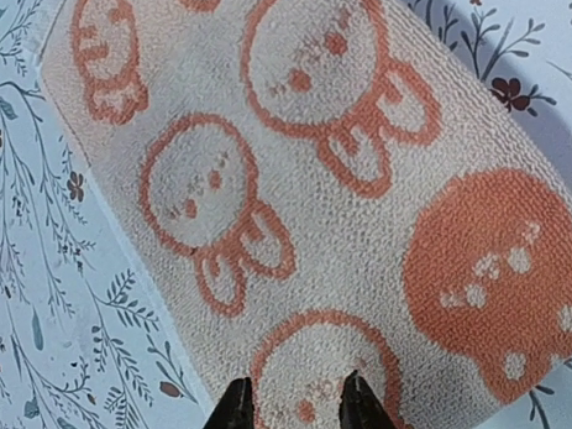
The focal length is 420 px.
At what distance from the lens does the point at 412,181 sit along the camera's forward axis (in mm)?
106

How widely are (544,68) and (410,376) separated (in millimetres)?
98

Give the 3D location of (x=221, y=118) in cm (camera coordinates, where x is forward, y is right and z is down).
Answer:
(13.1, -2.1, -3.1)

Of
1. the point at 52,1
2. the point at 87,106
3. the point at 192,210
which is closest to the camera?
the point at 192,210

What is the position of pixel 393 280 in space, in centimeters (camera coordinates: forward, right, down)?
(11.0, 2.9, 1.8)

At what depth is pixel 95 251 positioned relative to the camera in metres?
0.180

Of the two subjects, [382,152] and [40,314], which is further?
[40,314]

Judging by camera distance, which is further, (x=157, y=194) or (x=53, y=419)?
(x=53, y=419)

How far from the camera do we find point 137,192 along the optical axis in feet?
0.484

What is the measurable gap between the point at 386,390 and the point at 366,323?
0.79 inches

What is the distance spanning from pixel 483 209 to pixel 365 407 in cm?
5.5

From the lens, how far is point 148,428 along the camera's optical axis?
17.7cm

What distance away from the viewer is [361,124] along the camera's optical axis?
110 mm

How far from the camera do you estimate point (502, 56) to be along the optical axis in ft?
0.360

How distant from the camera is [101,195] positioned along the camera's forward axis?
157mm

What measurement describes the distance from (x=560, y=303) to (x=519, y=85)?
6.4cm

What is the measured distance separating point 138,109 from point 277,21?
63 mm

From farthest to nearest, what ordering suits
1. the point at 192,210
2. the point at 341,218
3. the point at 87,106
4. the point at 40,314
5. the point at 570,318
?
the point at 40,314
the point at 87,106
the point at 192,210
the point at 341,218
the point at 570,318

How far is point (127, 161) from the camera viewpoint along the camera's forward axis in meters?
0.149

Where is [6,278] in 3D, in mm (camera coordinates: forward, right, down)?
(216, -169, 42)

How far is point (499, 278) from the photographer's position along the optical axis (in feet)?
0.313

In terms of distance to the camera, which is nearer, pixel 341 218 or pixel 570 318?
pixel 570 318

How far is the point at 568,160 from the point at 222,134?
0.108 m
